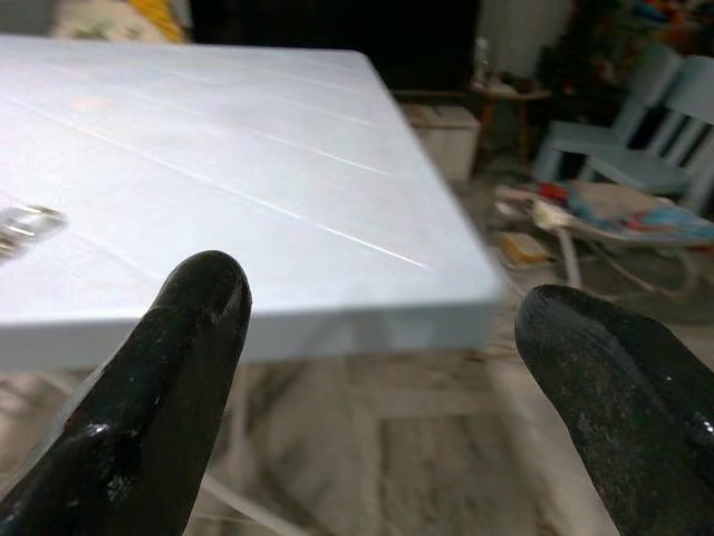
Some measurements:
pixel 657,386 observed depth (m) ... 0.063
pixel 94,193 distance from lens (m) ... 0.387
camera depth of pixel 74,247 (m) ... 0.330
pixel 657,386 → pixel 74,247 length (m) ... 0.368
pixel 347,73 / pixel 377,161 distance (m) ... 0.465
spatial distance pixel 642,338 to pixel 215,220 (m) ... 0.330
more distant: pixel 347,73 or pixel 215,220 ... pixel 347,73
